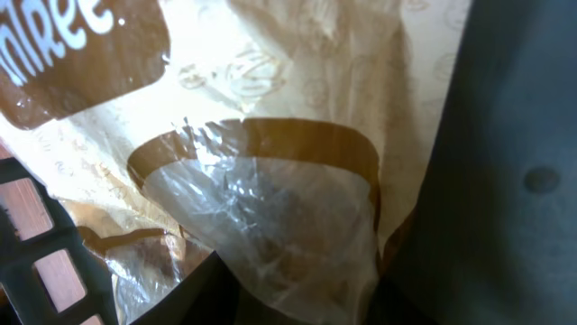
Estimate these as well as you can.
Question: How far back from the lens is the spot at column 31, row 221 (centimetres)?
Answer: 12.6

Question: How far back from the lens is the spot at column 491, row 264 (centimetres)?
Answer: 8.1

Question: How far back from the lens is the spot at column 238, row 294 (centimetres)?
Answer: 8.1

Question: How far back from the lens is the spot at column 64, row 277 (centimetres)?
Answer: 13.2

